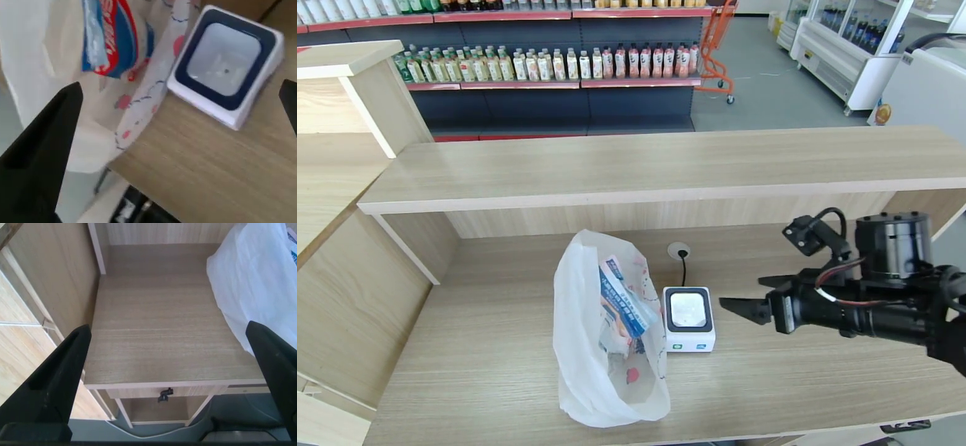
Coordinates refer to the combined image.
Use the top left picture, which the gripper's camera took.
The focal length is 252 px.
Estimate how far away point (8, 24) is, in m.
0.26
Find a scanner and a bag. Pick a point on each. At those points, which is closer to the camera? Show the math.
Scanner: pixel (226, 65), depth ≈ 25.9 cm
Bag: pixel (45, 81), depth ≈ 29.5 cm
Compare the depths: 25.9 < 29.5
Answer: scanner
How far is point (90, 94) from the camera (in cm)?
37.2
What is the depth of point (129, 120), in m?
0.30
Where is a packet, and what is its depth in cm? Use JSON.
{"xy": [107, 23], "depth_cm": 27.7}
